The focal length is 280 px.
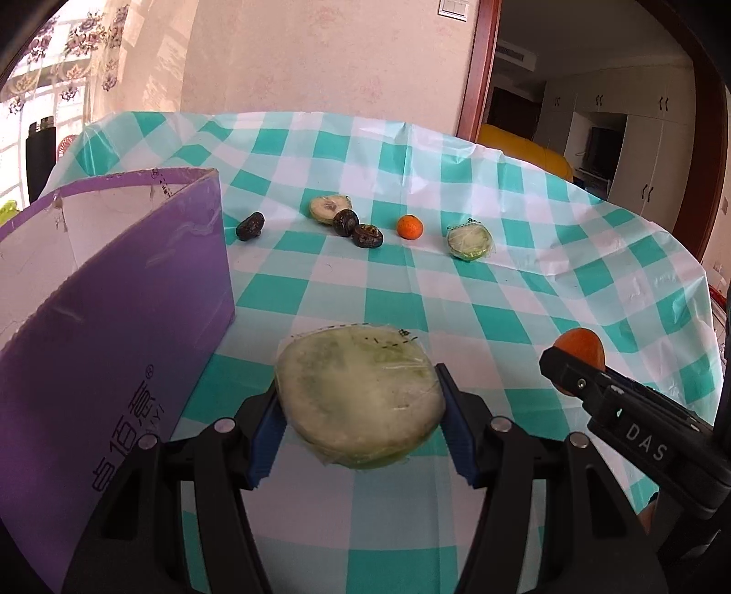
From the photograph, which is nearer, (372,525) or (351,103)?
(372,525)

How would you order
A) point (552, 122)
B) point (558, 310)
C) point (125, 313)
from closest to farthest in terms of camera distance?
point (125, 313), point (558, 310), point (552, 122)

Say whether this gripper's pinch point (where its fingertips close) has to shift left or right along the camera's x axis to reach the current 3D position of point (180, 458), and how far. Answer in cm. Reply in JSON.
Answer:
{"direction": "left", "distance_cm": 5.5}

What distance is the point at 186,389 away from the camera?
14.5 centimetres

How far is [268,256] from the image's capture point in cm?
30.9

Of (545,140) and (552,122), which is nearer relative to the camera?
(552,122)

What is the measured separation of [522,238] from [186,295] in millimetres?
486

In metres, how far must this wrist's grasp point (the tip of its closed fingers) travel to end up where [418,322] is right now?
0.131

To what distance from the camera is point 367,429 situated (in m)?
0.084

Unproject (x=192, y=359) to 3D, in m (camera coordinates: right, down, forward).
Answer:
(-0.108, 0.037, 0.151)

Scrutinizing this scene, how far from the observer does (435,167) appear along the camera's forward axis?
450mm

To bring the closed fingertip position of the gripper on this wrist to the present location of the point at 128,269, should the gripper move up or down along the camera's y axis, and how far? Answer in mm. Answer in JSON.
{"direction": "up", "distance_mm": 47}

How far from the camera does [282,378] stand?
9.6 cm

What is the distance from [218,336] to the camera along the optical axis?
0.621 ft

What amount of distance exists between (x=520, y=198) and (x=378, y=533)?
53.7 centimetres

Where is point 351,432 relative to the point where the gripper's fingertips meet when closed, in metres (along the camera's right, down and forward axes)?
(-0.004, 0.007, -0.047)

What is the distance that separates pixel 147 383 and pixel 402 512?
0.144 meters

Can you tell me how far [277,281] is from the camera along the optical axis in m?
0.271

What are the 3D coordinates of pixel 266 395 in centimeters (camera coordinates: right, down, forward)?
(-3.6, 3.4, 9.4)

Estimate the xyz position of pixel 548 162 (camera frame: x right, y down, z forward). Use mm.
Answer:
(1019, -767, 1184)

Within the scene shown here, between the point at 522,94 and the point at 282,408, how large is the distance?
5.389 m

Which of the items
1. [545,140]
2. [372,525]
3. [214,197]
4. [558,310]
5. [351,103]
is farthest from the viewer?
[545,140]

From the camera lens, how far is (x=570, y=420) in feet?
0.566

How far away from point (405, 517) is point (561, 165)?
1804 mm

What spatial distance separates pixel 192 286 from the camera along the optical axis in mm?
141

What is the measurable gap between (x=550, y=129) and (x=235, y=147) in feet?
12.759

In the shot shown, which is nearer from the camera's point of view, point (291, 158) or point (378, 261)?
point (378, 261)
